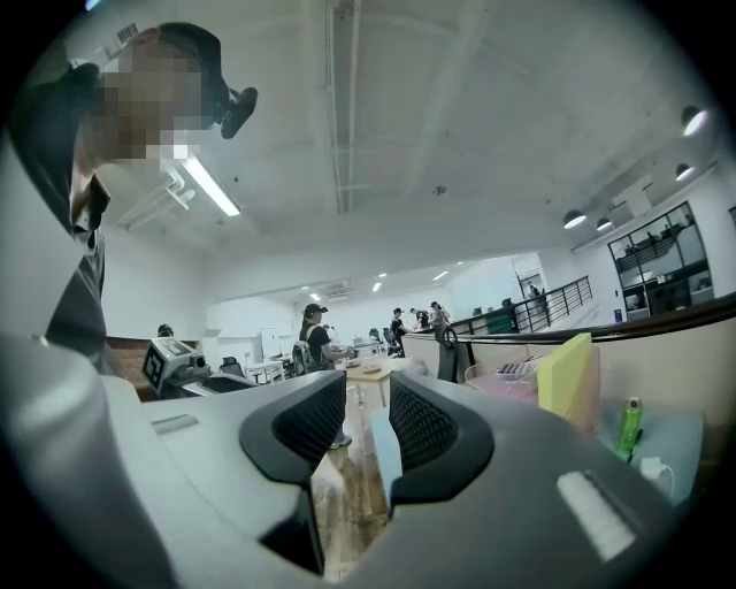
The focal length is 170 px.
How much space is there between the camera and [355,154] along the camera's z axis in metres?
1.973

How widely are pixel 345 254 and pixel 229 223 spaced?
2104mm

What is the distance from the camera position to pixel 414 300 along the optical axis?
4861 mm

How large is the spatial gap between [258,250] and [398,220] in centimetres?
255.1

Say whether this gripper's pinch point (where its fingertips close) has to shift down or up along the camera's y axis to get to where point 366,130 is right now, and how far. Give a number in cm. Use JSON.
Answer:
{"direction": "up", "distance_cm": 192.4}

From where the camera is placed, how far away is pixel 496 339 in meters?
0.921

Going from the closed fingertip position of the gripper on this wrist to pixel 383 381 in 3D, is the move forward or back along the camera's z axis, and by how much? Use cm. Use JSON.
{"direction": "forward", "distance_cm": 148.4}

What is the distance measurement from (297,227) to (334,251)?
2.721 ft

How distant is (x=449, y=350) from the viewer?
1181 mm

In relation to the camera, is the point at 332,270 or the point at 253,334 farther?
the point at 253,334

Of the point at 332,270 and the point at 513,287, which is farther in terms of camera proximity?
the point at 513,287

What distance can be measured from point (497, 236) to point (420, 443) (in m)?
4.060

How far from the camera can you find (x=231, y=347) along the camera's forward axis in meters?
3.047

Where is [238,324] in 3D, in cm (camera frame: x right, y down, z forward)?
(-299.8, 88.9, 337.5)

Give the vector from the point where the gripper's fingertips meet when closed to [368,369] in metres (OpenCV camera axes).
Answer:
(0.000, 0.918, 1.786)

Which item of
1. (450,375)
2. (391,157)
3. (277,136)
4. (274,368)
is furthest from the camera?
(274,368)

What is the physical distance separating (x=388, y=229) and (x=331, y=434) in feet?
9.992

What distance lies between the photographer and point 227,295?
8.346 ft

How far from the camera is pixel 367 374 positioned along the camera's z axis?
1793mm

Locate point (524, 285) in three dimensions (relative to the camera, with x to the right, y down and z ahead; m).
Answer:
(4.138, -0.012, 3.678)

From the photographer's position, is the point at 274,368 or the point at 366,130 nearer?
the point at 366,130

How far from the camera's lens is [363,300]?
4.774 m

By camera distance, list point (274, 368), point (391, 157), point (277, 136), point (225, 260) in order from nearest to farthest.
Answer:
1. point (277, 136)
2. point (391, 157)
3. point (225, 260)
4. point (274, 368)

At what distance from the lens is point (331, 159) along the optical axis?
1915 mm

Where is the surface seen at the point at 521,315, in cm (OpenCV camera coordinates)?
(349.6, 67.6, 318.4)

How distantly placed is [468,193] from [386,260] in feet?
7.477

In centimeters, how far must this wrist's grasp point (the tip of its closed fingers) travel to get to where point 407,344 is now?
258.8
